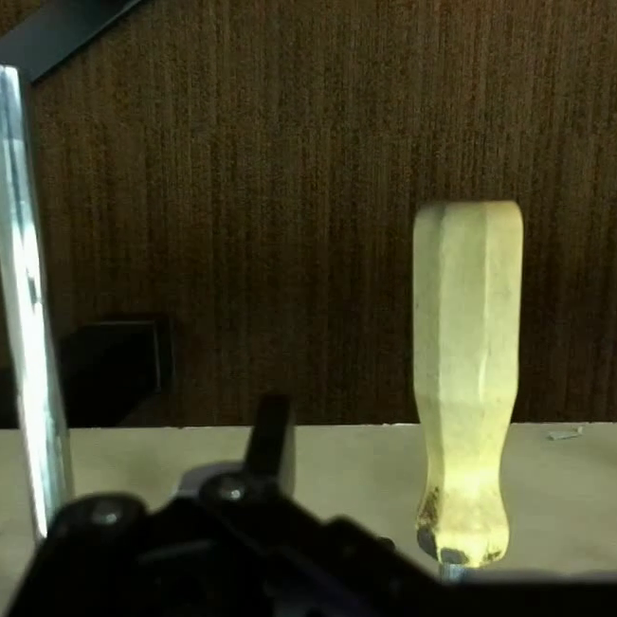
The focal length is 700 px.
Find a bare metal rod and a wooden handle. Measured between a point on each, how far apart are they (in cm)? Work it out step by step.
Bare metal rod: pixel (25, 284), depth ≈ 22.7 cm
Wooden handle: pixel (469, 314), depth ≈ 21.0 cm
Gap in the image plane ≈ 14.2 cm
Depth gap = 22.7 - 21.0 = 1.7 cm
Distance = √(gap in the image plane² + depth gap²) = √(14.2² + 1.7²) = 14.3 cm
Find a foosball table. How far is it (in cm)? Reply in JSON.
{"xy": [344, 463], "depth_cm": 43.4}
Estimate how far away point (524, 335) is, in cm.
107.9
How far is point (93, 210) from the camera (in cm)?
104.9
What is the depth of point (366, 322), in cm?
107.6
